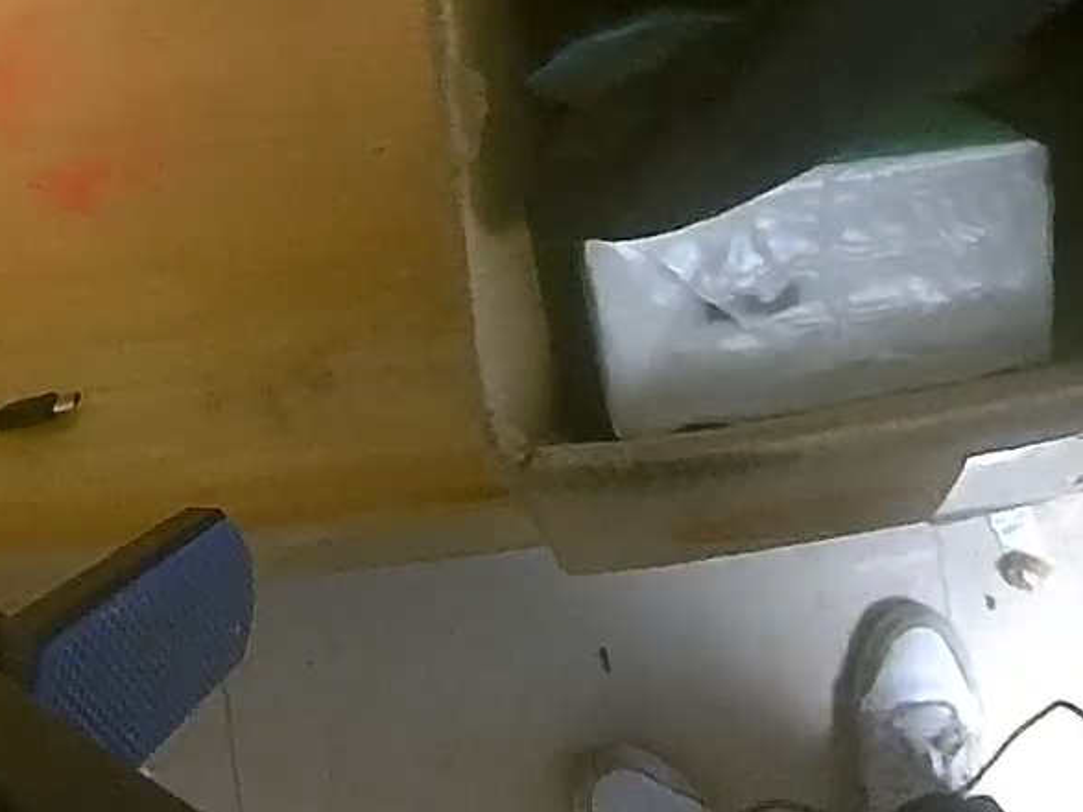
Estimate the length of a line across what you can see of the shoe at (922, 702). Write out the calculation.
Physical size ~ 11.5 cm
Opposite edges: (837, 729), (975, 686)
Apparent size = sqrt((975 - 837)**2 + (729 - 686)**2) = 145 px
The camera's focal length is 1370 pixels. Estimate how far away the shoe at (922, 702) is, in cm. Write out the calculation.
Distance from the camera = focal length * physical size / apparent size = 1370 * 11.5 / 145 = 108.7 cm
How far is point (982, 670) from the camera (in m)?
1.068
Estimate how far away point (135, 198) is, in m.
0.395
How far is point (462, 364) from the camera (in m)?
0.386
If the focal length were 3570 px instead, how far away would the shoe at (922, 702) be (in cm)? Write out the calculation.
Distance from the camera = focal length * physical size / apparent size = 3570 * 11.5 / 145 = 283.1 cm
